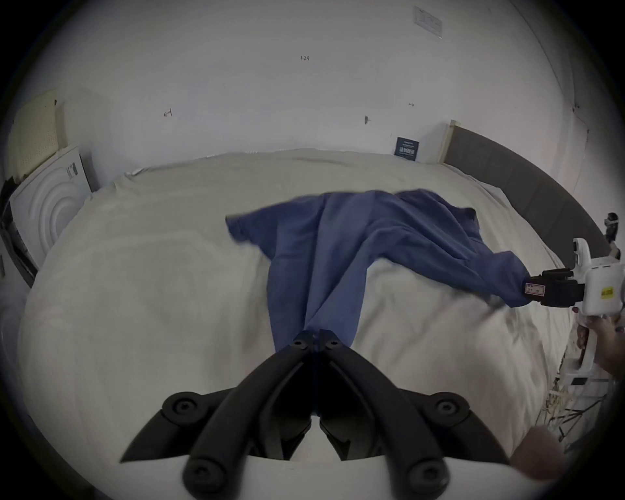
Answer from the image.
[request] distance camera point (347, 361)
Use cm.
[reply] It's roughly 7.3 cm from the lens.
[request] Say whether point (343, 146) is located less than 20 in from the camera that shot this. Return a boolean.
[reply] False
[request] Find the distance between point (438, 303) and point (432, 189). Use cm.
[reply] 48.6 cm
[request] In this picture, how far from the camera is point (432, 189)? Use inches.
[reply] Maybe 20.9 in.
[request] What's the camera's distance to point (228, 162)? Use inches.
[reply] Looks like 22.0 in.
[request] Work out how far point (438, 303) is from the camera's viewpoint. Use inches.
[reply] I'd say 8.4 in.
